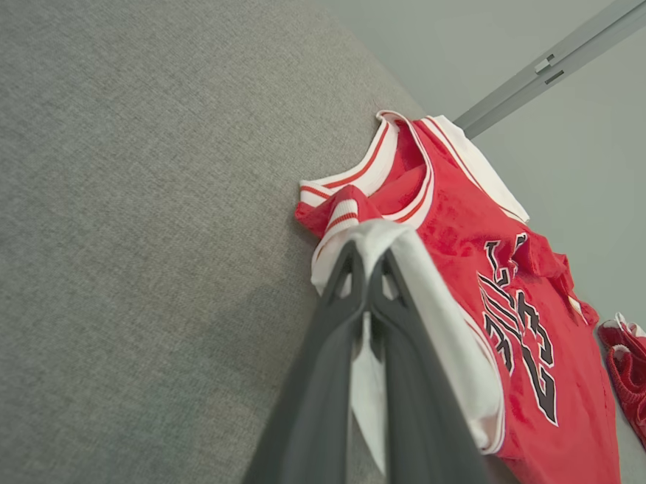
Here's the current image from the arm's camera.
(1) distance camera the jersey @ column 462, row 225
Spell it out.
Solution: Twenty-six centimetres
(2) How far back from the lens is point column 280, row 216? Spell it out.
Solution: Nineteen centimetres
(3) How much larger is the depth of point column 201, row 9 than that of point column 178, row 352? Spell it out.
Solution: Eight centimetres
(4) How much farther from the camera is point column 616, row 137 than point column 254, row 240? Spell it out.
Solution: Forty-eight centimetres
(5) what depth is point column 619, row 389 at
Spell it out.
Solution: Forty centimetres
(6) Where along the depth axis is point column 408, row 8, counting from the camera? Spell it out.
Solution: Fifty-nine centimetres
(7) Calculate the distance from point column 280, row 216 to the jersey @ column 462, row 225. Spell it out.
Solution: Fourteen centimetres
